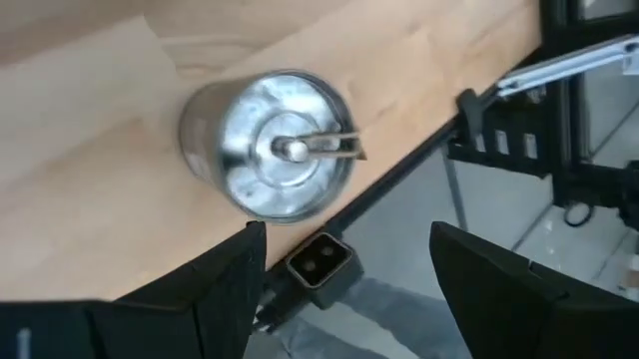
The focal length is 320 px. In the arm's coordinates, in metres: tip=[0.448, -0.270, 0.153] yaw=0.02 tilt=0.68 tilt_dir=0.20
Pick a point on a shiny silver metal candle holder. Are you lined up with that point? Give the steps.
Shiny silver metal candle holder: pixel (271, 142)
Going straight down, the gripper lands at: (263, 198)
Offset right in the picture: about 0.005 m
Offset up in the picture: about 0.027 m
Picture right, in the arm's axes = (cos(yaw), sin(yaw)) = (cos(0.02), sin(0.02)) = (1.000, 0.020)
Picture up, in the arm's axes = (-sin(yaw), cos(yaw)) = (-0.020, 1.000)
Move = offset right * picture right + offset up * picture up = 0.005 * (1.000, 0.020) + 0.027 * (-0.020, 1.000) = (0.004, 0.027) m
Goal = tip + move = (0.448, -0.270) + (0.004, 0.027) = (0.452, -0.243) m
Length of the move = sqrt(0.004^2 + 0.027^2) = 0.027 m
Lined up (within 0.02 m)? 0.027 >= 0.02, so no
